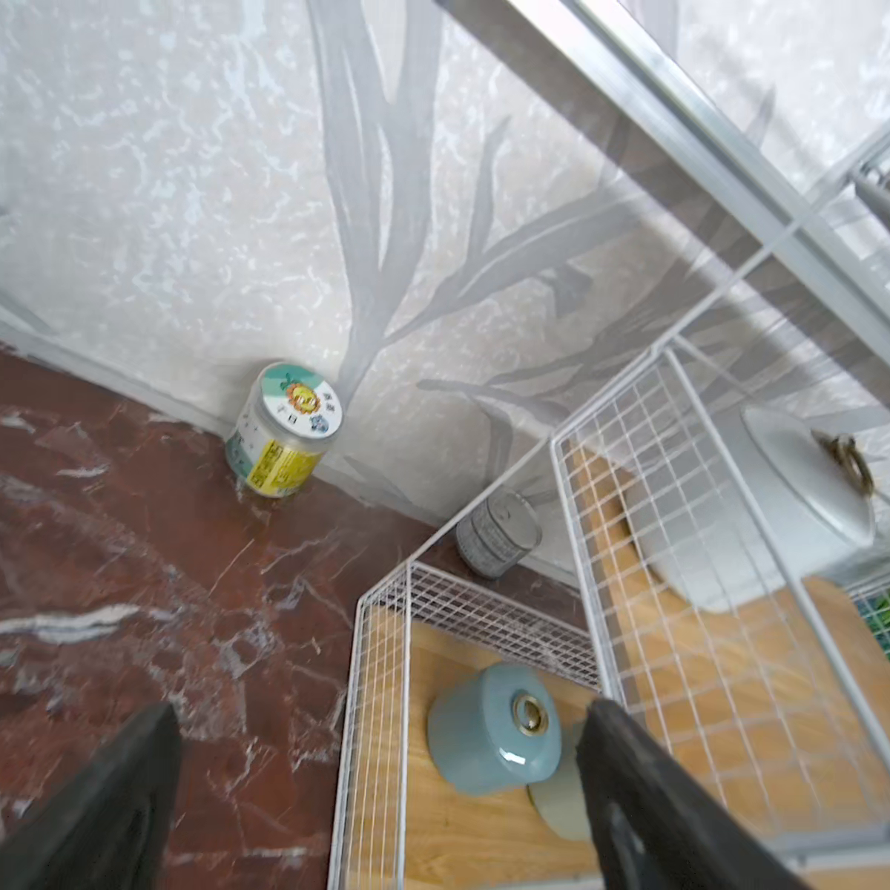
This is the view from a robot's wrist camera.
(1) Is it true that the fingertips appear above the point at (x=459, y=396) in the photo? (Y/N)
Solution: N.
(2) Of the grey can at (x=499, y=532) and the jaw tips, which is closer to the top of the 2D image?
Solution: The grey can at (x=499, y=532) is closer to the top edge than the jaw tips.
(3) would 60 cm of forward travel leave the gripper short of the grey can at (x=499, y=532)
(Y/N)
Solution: N.
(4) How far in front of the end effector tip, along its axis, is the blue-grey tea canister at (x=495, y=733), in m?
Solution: Projected onto the approach axis, the distance from the fingertips to the blue-grey tea canister at (x=495, y=733) comes to 0.162 m.
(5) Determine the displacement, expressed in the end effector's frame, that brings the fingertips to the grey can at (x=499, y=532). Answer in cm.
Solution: Measured from the fingertips in the tool frame, the grey can at (x=499, y=532) lies 12.5 cm right, 22.5 cm down and 36.2 cm forward.
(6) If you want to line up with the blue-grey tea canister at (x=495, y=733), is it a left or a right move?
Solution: Relative to the gripper, the blue-grey tea canister at (x=495, y=733) is on the right.
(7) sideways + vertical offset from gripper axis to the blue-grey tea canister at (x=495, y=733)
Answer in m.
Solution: To center the blue-grey tea canister at (x=495, y=733) on the tool axis, the gripper moves 0.080 m right and 0.238 m down.
